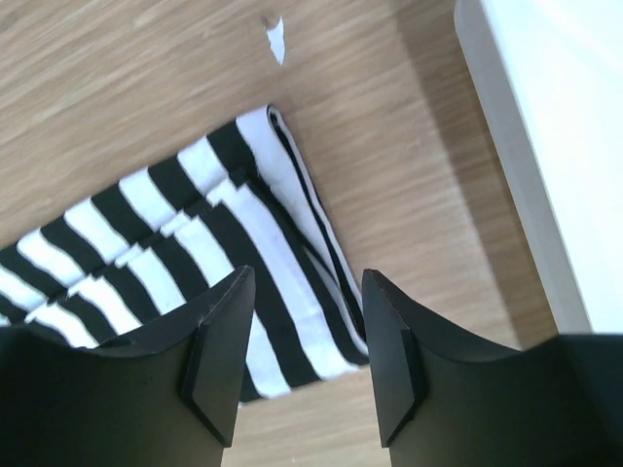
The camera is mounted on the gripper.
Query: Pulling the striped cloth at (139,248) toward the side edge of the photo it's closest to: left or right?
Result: Left
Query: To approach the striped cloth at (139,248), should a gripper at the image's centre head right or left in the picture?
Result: Left
